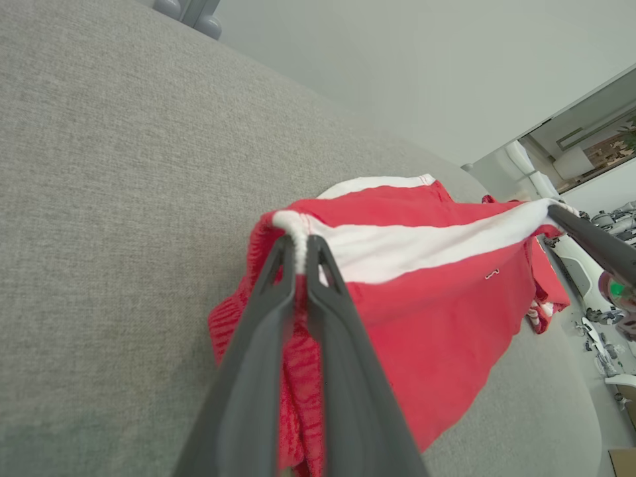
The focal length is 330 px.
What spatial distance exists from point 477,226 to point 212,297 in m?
0.198

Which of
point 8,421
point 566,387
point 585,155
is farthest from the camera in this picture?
point 585,155

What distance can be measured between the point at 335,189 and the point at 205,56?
144mm

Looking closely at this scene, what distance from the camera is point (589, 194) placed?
331.4 centimetres

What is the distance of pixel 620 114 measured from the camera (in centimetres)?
374.9

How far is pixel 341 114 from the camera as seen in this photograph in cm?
35.8

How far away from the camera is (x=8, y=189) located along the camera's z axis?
0.367ft

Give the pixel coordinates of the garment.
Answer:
(430, 298)

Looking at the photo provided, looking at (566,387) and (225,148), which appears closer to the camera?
(225,148)

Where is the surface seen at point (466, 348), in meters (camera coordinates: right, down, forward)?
(0.117, 0.087, 0.266)

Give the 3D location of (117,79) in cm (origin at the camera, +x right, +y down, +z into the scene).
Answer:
(-11.3, -9.0, 16.9)

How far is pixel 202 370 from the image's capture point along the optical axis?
13.4 cm

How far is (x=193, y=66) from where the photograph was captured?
8.70 inches

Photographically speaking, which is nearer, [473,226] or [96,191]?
[96,191]

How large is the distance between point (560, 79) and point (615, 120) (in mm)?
4187

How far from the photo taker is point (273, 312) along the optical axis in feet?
0.244

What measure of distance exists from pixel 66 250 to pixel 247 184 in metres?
0.103

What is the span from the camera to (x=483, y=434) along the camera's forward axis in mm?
252
